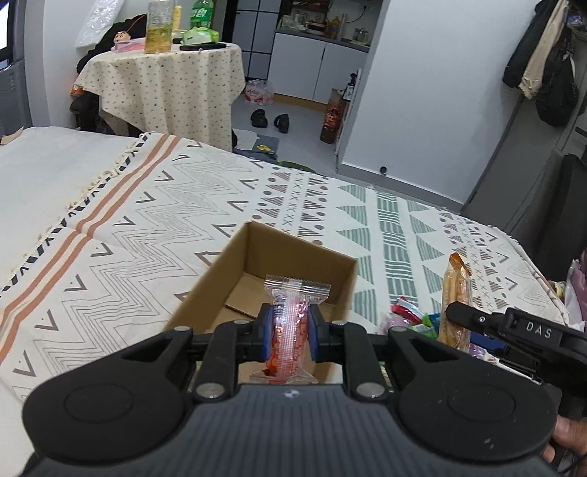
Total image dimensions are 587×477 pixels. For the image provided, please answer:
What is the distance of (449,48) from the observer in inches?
38.21

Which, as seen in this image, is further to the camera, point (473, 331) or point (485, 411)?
point (473, 331)

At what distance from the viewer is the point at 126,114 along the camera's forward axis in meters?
0.666

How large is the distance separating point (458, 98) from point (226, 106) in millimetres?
1251

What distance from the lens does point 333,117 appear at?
1783 mm

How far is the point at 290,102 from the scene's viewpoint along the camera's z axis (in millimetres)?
2446

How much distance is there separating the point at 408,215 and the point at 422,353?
1.967 ft

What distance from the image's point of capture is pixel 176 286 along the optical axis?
0.373 m

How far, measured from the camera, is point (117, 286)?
1.145ft

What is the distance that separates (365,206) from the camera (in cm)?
61.7

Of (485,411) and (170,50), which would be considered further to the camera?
(170,50)

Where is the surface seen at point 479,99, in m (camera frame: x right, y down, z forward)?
(1.076, -0.829, 1.112)

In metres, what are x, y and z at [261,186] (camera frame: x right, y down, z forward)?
(-0.065, -0.132, 0.606)

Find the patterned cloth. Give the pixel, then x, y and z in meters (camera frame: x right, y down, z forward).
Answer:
(147, 206), at (-0.291, -0.079, 0.498)

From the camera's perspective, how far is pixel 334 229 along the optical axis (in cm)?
53.6

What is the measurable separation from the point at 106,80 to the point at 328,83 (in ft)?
7.263

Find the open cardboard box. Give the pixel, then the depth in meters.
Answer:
(235, 264), 0.359 meters

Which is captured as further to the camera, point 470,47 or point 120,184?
point 470,47

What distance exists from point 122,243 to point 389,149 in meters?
1.494

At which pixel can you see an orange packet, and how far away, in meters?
[457, 290], 0.213 meters
